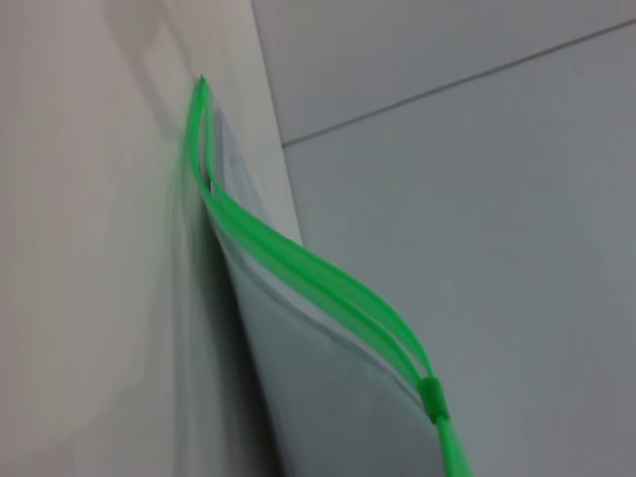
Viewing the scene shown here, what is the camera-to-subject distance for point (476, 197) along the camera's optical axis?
0.463 m

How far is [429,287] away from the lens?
0.447m

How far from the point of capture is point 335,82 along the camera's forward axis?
527mm

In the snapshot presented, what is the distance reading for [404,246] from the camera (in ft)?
1.514

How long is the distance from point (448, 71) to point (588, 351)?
0.819ft

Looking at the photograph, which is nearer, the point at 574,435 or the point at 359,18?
the point at 574,435

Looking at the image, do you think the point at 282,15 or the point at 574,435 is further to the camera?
the point at 282,15

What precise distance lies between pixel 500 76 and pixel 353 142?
5.16 inches

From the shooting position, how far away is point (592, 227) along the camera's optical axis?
43.8cm

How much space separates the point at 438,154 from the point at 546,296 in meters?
0.137

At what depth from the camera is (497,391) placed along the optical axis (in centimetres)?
41.4

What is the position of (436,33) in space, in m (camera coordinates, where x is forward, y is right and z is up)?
(0.522, 0.096, 0.178)

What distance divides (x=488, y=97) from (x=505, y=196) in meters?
0.088

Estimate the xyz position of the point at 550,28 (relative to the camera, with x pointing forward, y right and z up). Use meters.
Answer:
(0.503, 0.186, 0.175)

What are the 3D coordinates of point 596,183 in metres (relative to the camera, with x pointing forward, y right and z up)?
(0.449, 0.201, 0.042)

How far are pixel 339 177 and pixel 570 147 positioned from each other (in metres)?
0.179

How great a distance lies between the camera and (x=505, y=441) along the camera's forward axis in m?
0.403

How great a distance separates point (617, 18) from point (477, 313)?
0.274m

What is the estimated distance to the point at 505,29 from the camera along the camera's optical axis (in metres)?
0.511

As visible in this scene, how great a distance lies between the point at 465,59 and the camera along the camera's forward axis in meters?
0.509
